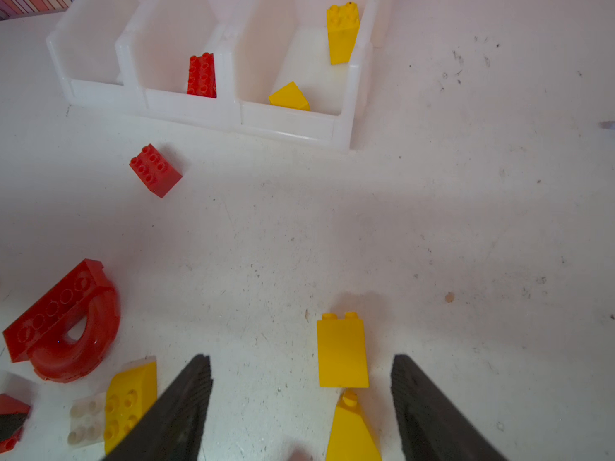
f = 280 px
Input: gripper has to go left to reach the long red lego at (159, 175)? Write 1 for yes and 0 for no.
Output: 1
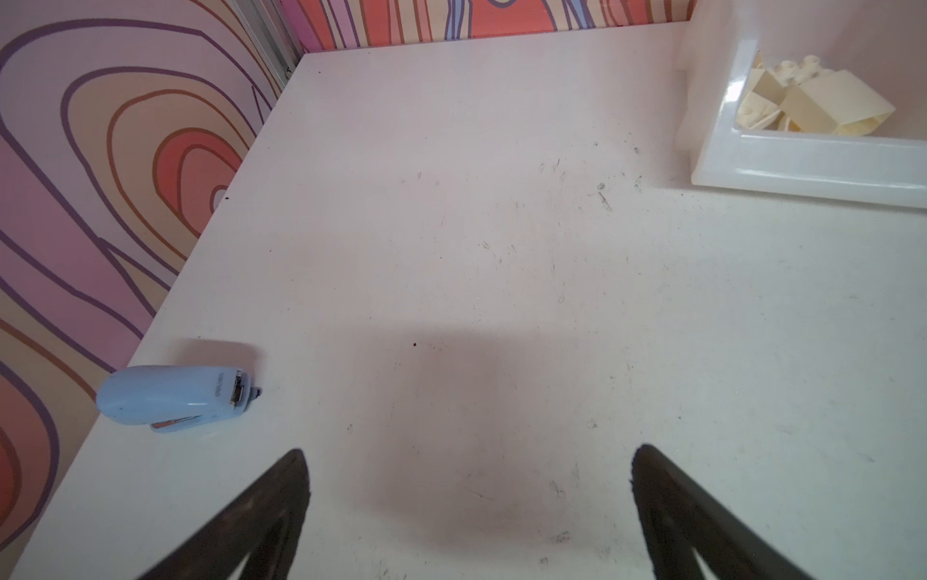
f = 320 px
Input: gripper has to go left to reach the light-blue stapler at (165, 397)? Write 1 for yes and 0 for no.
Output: 1
